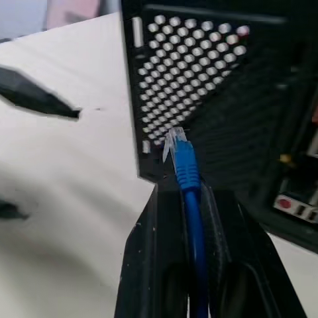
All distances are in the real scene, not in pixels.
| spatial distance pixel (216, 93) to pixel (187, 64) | 0.03 metres |
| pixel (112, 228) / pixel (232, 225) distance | 0.18 metres |
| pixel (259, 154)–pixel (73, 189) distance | 0.18 metres |
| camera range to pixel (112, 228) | 0.23 metres |
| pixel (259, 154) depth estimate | 0.19 metres |
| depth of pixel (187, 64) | 0.18 metres |
